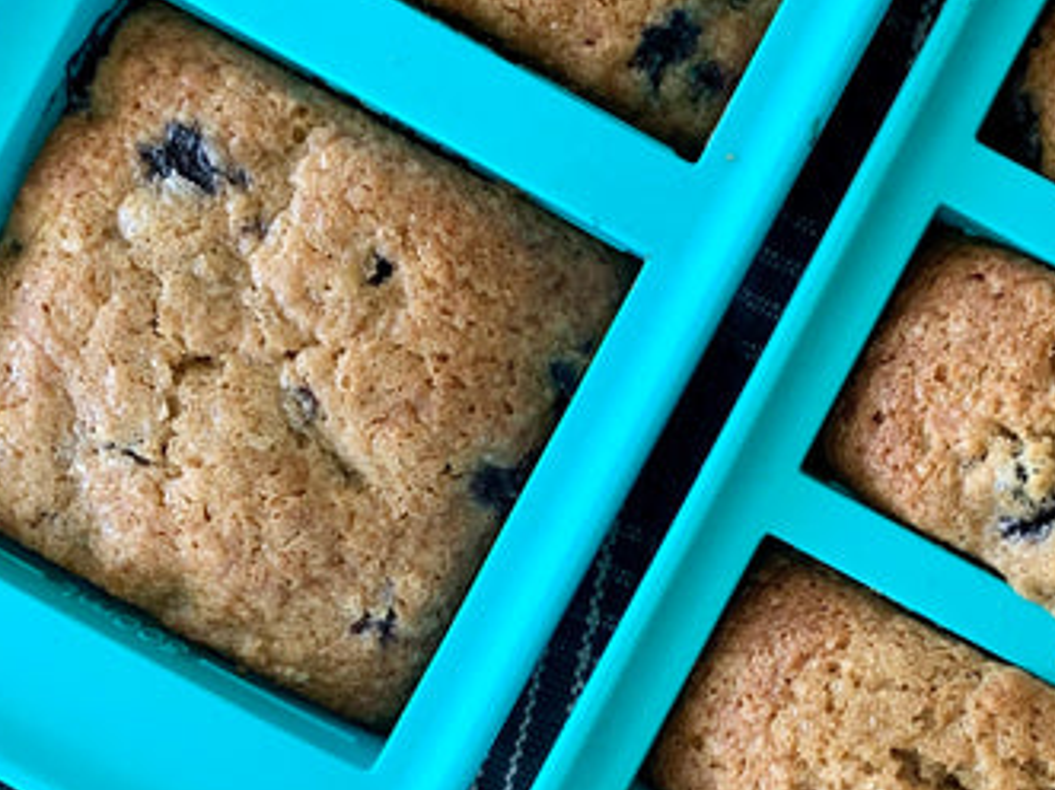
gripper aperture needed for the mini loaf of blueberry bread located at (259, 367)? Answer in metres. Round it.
Approximately 0.10 m.
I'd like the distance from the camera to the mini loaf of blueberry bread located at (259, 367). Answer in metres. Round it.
Approximately 0.55 m.
